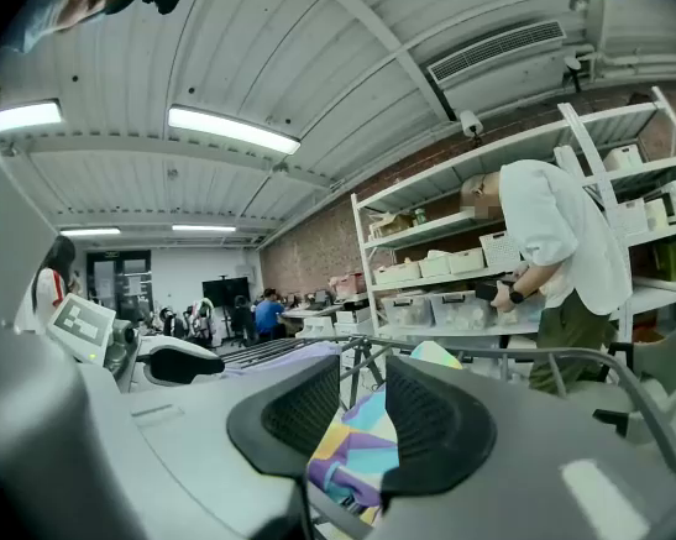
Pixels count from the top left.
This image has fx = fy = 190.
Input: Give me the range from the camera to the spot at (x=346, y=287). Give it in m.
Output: Maybe 2.261 metres.
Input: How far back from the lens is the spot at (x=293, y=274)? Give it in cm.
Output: It's roughly 416.2 centimetres from the lens.
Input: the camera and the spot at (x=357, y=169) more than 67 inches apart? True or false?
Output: True
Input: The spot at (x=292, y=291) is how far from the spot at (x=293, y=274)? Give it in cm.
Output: Just about 38.0 centimetres.
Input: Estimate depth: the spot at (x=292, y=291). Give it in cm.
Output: Somewhere near 424.6 centimetres.
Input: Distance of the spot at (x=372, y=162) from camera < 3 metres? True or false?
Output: True
